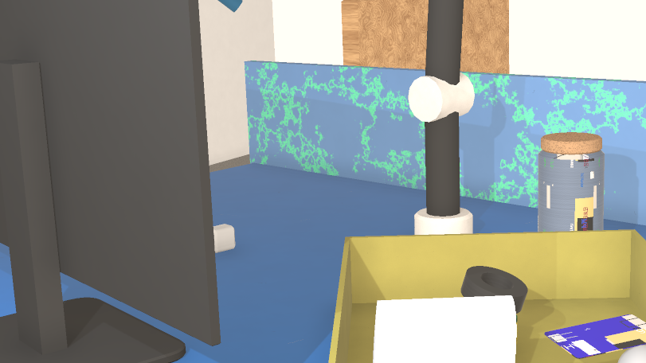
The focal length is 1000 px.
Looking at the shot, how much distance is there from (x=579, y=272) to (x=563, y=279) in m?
0.018

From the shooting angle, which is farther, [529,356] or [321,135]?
[321,135]

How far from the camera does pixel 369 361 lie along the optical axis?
0.901m

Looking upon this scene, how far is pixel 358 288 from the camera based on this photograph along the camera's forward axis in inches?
41.57

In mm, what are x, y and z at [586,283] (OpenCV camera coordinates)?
(275, 107, 1041)

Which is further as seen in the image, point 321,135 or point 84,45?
point 321,135

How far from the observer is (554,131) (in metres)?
1.403

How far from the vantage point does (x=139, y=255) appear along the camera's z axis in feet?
2.624

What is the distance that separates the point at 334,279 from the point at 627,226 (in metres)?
0.432

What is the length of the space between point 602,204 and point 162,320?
0.595 m

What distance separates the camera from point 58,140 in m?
0.889

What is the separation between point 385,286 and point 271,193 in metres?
0.592

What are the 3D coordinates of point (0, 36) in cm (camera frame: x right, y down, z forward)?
(-30.8, -13.9, 95.6)

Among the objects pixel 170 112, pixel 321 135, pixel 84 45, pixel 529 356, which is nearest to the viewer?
pixel 170 112

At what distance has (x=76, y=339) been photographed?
968 mm

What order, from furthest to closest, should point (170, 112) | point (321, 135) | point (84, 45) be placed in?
point (321, 135) > point (84, 45) > point (170, 112)

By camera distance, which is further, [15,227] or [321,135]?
[321,135]

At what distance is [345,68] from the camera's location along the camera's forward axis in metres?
1.671

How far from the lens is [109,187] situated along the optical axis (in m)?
0.823

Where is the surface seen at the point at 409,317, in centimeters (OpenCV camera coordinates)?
(6.6, 10.4, 76.8)

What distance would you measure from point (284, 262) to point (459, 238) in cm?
27.2

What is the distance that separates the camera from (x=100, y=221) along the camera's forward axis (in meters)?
0.847

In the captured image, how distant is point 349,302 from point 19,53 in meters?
0.392
